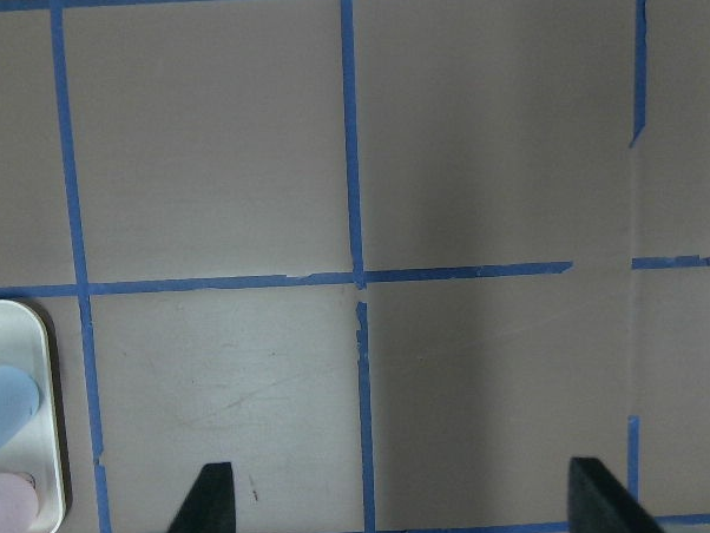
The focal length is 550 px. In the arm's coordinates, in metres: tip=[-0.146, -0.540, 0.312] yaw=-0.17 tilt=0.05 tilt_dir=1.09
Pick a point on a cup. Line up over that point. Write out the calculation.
Cup: pixel (7, 397)
Going straight down, the gripper lands at: (367, 318)
Offset right in the picture ≈ -0.288 m
Offset up in the picture ≈ -0.049 m
Picture right, in the arm's axes = (cos(yaw), sin(yaw)) = (cos(-0.17), sin(-0.17)) = (0.986, -0.169)
Picture up, in the arm's axes = (-sin(yaw), cos(yaw)) = (0.169, 0.986)
Move = offset right × picture right + offset up × picture up = -0.288 × (0.986, -0.169) + (-0.049) × (0.169, 0.986) = (-0.292, 0.000) m
Target = tip + move = (-0.146, -0.540) + (-0.292, 0.000) = (-0.438, -0.540) m
Distance to move = √((-0.292)² + 0.000²) = 0.292 m
Already lined up (within 0.02 m)? 0.292 ≥ 0.02, so no
